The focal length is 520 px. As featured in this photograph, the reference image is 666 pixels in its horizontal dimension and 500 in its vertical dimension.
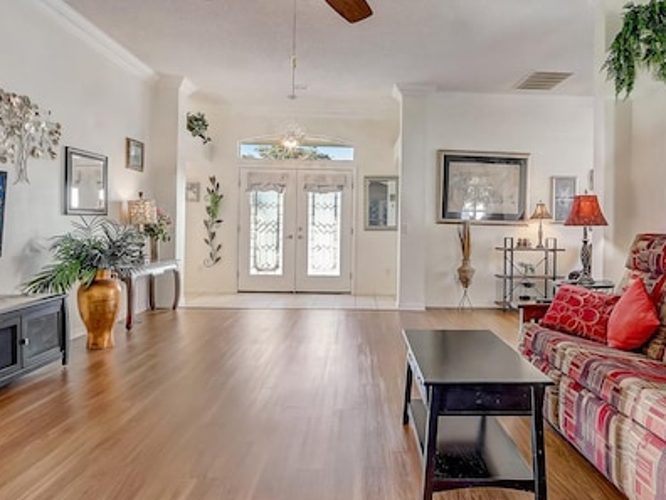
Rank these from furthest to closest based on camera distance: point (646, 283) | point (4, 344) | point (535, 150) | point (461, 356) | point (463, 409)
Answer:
point (535, 150), point (4, 344), point (646, 283), point (461, 356), point (463, 409)

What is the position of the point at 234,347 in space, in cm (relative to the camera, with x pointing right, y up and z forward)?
(-84, -85, 472)

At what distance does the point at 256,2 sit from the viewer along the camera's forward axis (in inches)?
166

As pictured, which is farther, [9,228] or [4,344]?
[9,228]

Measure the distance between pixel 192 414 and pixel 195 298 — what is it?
15.5ft

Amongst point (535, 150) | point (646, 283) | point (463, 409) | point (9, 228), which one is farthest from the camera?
point (535, 150)

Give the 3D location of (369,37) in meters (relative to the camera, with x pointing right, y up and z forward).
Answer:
(0.36, 2.04, 4.91)

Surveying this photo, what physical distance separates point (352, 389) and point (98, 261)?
2.45 metres

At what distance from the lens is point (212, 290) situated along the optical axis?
8.31 metres

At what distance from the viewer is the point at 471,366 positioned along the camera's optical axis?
7.02ft

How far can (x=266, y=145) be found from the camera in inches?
324

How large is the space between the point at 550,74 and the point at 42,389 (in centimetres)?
578

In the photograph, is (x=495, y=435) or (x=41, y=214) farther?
(x=41, y=214)

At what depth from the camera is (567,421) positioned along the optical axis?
2.46 meters

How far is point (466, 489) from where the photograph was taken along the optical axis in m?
2.10

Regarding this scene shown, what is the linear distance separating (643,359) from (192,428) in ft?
7.67

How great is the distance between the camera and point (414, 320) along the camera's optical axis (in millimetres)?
6021

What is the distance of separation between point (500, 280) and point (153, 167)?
4753 millimetres

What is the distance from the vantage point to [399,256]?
6873 mm

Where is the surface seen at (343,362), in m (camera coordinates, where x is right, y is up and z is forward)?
(0.10, -0.88, 4.16)

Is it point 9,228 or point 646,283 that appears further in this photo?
point 9,228

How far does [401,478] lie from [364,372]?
1.60 m

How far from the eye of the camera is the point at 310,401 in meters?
3.28
